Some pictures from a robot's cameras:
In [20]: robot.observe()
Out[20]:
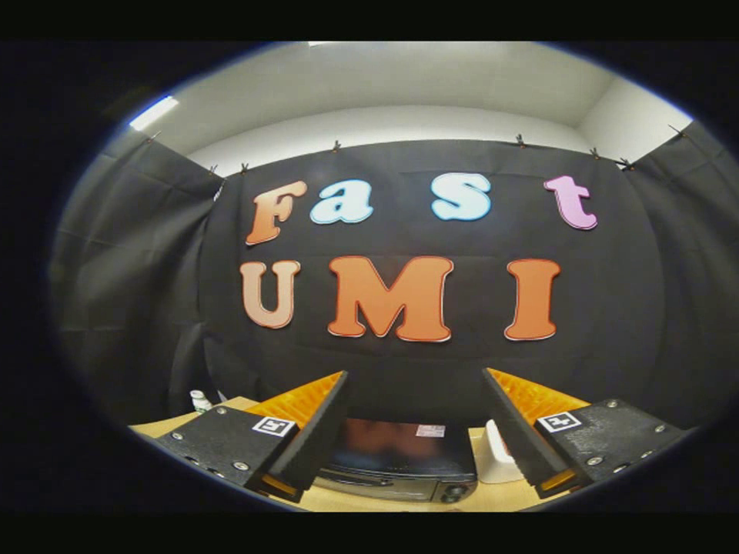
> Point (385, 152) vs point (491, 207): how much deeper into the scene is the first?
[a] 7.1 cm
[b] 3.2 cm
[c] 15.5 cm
c
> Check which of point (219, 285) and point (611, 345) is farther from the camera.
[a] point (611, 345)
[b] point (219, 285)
b
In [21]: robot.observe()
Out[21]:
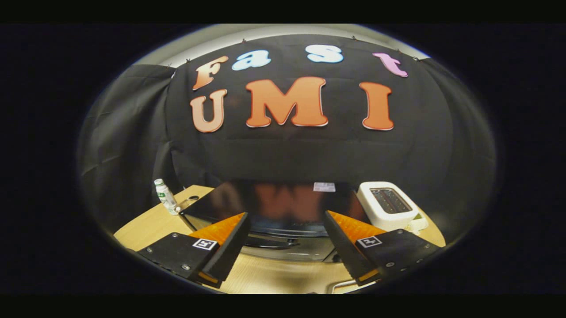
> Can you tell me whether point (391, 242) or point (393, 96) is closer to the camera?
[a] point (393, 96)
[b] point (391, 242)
b
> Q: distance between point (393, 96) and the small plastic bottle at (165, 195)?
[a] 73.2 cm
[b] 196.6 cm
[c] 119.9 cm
c
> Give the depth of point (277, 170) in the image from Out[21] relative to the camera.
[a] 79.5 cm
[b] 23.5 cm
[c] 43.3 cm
a
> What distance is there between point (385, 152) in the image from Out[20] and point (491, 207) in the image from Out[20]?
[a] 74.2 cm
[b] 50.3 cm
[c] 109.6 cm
b
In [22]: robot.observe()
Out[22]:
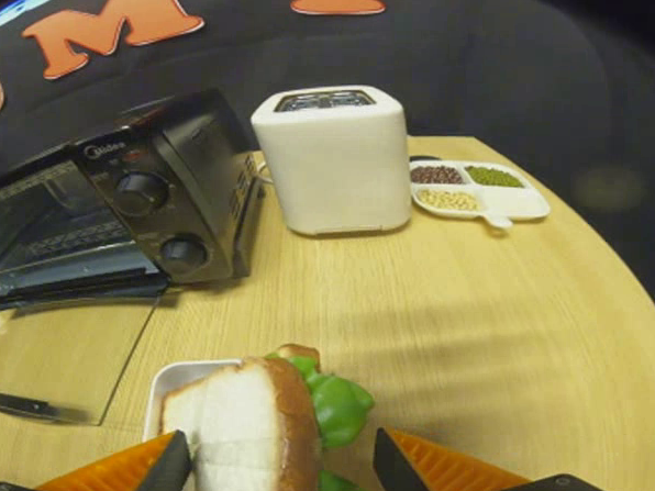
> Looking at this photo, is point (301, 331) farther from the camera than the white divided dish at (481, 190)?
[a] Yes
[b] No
b
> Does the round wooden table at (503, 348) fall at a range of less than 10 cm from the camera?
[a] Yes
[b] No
b
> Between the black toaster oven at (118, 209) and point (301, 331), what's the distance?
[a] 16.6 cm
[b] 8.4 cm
a
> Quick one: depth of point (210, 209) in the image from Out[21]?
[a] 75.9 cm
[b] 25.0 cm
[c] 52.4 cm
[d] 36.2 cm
b
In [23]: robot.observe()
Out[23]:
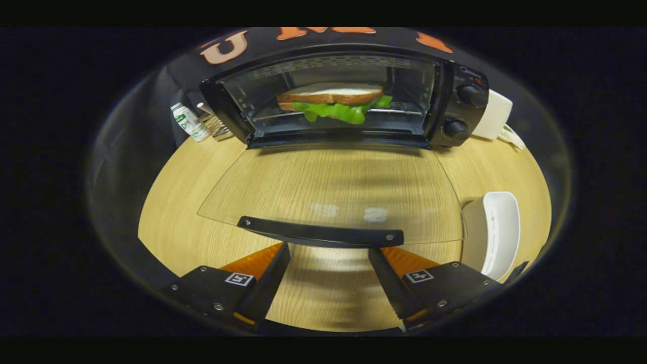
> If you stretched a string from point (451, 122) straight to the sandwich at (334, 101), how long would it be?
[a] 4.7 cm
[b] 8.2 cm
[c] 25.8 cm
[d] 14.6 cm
d
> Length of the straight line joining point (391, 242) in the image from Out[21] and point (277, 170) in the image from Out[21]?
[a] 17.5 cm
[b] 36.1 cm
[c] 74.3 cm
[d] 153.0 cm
c
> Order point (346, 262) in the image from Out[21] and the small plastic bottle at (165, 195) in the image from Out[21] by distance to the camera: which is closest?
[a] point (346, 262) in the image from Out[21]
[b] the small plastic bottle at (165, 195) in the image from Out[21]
a
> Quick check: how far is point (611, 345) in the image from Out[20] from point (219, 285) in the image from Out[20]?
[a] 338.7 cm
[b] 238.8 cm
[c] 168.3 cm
c
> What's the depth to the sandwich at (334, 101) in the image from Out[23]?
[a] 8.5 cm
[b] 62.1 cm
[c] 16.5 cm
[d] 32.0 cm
c
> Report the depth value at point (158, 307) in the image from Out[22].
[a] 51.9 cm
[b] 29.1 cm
b
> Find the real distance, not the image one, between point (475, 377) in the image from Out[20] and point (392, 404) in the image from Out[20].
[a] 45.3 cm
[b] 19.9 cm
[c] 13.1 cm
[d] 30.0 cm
d
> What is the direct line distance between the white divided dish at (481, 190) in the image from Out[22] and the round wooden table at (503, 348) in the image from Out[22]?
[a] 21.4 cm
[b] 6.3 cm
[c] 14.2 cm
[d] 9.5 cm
a
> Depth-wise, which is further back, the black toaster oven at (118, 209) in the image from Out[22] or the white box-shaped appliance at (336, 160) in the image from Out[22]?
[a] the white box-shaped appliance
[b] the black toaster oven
a
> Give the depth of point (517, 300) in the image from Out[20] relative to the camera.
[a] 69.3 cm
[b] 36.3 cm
a
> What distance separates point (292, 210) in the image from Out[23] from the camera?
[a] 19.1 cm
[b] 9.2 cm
a
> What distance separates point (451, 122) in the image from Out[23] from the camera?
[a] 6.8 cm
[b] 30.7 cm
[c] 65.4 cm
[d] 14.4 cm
d
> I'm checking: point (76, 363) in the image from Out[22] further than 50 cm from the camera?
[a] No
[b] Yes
a
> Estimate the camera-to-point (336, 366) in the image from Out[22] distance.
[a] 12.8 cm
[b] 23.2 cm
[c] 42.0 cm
b
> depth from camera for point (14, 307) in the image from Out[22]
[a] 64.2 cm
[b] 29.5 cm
b
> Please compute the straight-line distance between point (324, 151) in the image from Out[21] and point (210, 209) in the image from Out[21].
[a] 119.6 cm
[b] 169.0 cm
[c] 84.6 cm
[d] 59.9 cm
d
